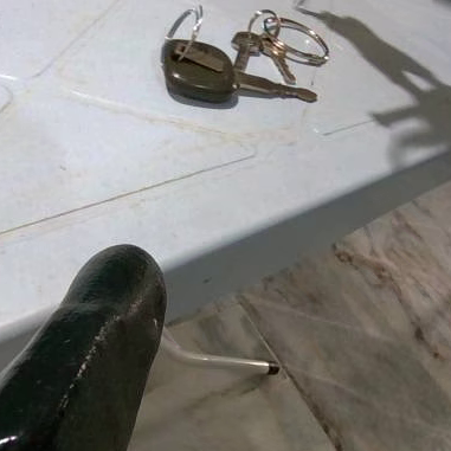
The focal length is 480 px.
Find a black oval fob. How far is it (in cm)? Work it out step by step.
Location: (192, 81)
Endpoints: (163, 67), (235, 75)
Size in pixels = √((235 − 163)² + (75 − 67)²) = 72 px
Real size ≈ 3.4 cm
Depth = focal length × real size ÷ size in pixels = 480 × 3.4 ÷ 72 = 22.7 cm
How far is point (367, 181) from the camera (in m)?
0.23
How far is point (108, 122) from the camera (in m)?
0.19
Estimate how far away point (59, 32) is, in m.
0.22
